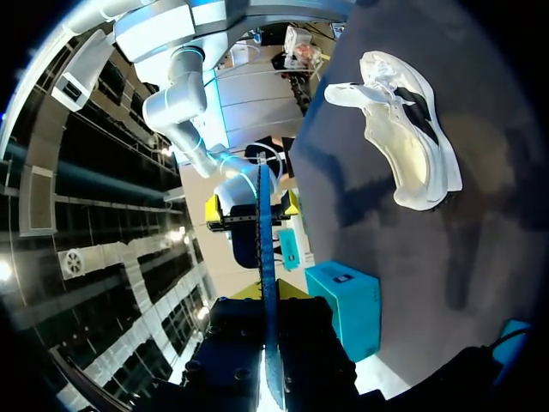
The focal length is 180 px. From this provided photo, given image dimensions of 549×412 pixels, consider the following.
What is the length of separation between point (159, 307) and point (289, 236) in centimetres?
512.2

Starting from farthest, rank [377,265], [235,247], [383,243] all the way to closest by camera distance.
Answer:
1. [377,265]
2. [383,243]
3. [235,247]

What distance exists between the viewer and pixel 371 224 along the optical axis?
441mm

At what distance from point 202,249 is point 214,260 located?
225 millimetres

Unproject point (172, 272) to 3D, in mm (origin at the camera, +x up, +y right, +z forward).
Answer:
(-2215, -3575, 5512)

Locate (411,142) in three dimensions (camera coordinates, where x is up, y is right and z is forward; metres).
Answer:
(0.109, 0.220, 0.211)

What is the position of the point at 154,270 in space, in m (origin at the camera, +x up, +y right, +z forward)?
(-1.897, -3.717, 4.610)

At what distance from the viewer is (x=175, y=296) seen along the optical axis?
5167 mm

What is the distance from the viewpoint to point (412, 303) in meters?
0.283

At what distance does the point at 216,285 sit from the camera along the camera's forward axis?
2.379 metres

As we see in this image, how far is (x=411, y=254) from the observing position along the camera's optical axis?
29.3 centimetres

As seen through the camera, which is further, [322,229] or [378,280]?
[322,229]

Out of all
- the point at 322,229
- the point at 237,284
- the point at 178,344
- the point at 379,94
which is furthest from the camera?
the point at 178,344

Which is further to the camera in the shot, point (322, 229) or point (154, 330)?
point (154, 330)

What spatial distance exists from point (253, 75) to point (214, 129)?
133.5 cm

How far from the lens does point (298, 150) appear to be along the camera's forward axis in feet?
2.991

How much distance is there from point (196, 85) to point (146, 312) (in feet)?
18.535

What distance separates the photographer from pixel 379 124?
0.217 meters

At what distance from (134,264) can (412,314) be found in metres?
5.622

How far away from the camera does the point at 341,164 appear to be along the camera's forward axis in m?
0.527

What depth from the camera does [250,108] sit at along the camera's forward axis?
7.496 feet

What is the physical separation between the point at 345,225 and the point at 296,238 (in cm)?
122.5
